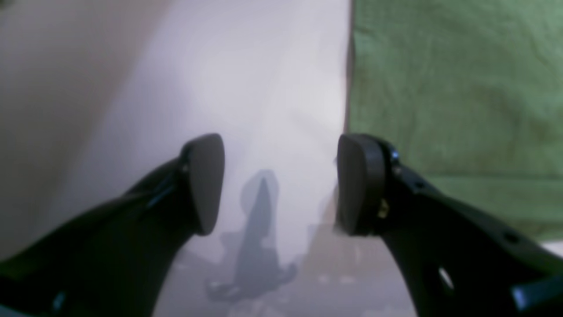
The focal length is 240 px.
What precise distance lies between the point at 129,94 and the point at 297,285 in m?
0.204

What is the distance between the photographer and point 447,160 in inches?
8.06

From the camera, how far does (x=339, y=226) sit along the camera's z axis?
0.649 ft

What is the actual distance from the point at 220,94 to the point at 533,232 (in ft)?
0.932

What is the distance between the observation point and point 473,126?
0.680 feet

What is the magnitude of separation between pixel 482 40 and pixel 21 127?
1.260 ft

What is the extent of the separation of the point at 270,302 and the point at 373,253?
0.095 meters

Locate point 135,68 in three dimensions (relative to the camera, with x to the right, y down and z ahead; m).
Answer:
(-0.119, -0.073, 0.187)

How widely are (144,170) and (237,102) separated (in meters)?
0.092

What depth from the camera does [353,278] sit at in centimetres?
19.7

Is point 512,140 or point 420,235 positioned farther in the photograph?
point 512,140

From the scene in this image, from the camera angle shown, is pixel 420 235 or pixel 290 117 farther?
pixel 290 117

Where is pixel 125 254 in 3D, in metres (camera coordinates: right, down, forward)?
(-0.040, 0.023, 0.059)

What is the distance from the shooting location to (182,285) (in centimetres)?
19.5

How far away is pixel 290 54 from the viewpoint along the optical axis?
7.58 inches

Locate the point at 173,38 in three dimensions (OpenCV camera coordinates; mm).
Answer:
(-89, -97, 189)

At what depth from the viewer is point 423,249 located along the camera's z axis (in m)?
0.070

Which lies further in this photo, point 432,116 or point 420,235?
point 432,116

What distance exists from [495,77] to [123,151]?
0.318 meters

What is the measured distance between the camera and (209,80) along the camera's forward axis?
0.624 ft

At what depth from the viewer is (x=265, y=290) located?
196mm
